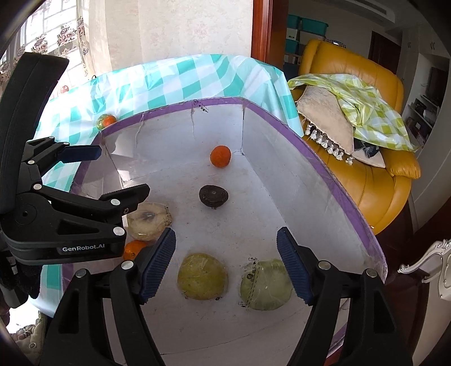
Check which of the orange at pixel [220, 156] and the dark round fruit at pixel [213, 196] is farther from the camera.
The orange is deeper.
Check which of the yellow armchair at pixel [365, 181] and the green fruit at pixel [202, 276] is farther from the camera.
The yellow armchair is deeper.
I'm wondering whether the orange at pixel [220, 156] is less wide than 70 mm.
yep
